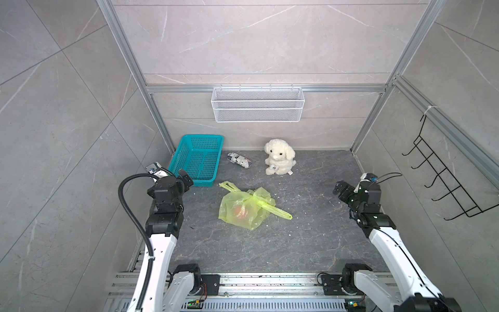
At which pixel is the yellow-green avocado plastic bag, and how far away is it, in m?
(244, 210), 0.794 m
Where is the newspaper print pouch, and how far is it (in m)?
(240, 160), 1.125 m
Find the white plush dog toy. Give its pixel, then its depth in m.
(281, 156), 0.969 m
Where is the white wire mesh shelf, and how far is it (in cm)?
(228, 107), 90.1 cm
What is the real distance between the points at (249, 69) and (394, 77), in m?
0.677
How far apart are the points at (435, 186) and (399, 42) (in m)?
0.607
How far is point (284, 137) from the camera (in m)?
1.190
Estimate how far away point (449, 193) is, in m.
0.653
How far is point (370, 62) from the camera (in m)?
0.859
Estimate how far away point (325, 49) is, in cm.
81.0
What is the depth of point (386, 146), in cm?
100.5
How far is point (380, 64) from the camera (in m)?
0.867
